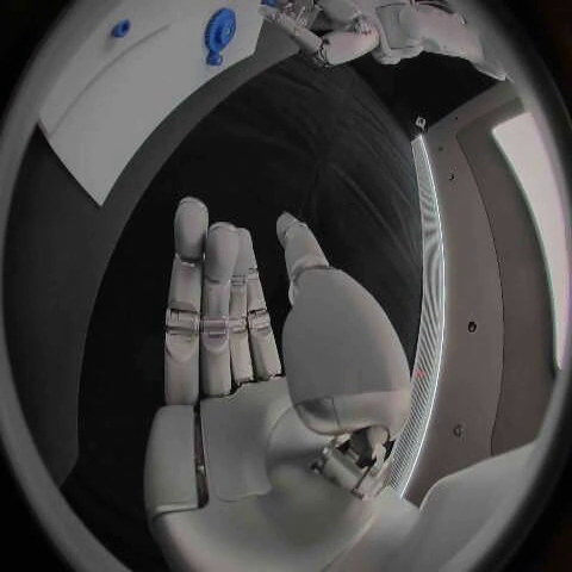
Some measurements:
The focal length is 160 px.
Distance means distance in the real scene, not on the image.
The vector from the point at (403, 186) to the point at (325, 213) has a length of 46.6 inches.
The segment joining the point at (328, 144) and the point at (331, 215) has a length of 16.3 inches.
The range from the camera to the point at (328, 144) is 32.6 inches.
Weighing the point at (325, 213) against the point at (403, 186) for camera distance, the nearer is the point at (325, 213).
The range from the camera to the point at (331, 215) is 30.7 inches.
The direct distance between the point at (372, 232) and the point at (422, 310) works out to 34.1 inches.
